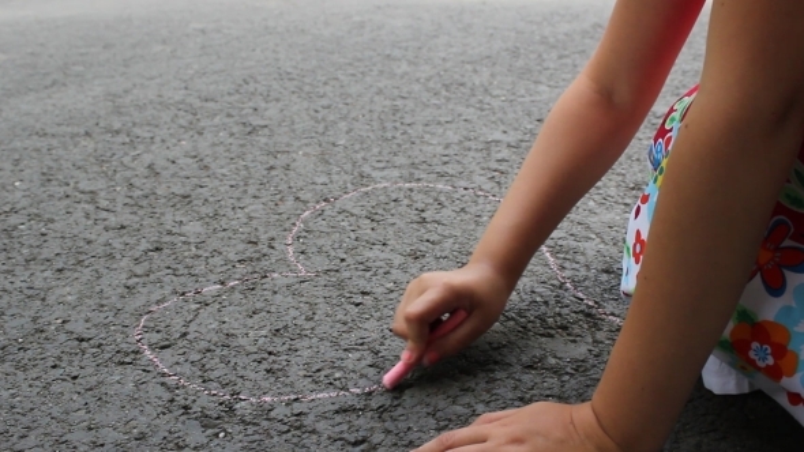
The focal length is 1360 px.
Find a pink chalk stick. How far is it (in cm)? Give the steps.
Pixel: (434, 336)
Edge pixels: (383, 385), (465, 311)
Size in the image = √((465 − 383)² + (385 − 311)²) = 110 px
Physical size ≈ 8.5 cm
Distance = focal length × physical size ÷ size in the image = 1360 × 8.5 ÷ 110 = 105.1 cm
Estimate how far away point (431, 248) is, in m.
1.25
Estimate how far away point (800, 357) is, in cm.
95.1
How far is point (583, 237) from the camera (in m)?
1.27
